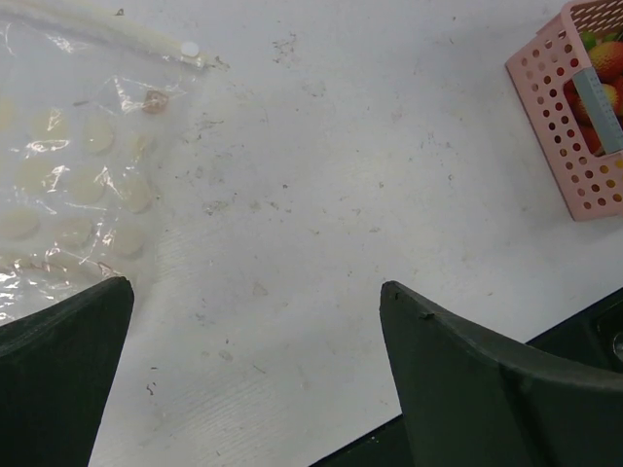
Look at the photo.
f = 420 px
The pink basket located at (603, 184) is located 412 mm from the end effector's fingertips.
